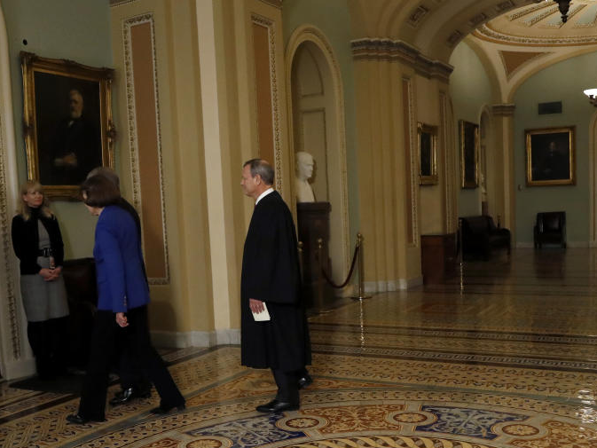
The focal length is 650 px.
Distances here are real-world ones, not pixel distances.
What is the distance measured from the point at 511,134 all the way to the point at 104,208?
15035mm

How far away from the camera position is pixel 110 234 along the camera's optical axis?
3818 millimetres

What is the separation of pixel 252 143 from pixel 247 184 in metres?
2.56

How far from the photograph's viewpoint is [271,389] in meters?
4.68

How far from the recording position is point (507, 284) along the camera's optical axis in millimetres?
10080

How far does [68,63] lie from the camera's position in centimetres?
600

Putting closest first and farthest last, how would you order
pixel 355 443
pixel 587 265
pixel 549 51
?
pixel 355 443, pixel 587 265, pixel 549 51

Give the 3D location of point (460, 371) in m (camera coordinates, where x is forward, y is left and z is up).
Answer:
(5.06, -1.24, -1.13)

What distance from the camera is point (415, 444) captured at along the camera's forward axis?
11.5 ft

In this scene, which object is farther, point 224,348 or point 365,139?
point 365,139

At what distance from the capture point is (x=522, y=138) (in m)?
17.3

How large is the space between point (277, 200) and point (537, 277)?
7.97m

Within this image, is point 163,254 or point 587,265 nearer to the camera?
point 163,254

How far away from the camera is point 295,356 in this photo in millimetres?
3956

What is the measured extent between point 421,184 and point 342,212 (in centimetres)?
209

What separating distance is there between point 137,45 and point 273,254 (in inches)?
136

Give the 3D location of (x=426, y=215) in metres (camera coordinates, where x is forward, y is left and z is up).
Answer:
(11.23, -2.17, 0.15)

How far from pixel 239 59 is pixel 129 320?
3284 mm

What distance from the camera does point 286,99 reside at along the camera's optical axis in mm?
7297

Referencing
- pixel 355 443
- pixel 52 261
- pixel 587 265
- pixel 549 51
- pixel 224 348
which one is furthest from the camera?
pixel 549 51

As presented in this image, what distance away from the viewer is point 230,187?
20.7 ft

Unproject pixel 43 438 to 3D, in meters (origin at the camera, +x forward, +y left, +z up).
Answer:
(3.79, 1.51, -1.27)

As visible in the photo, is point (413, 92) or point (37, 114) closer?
point (37, 114)
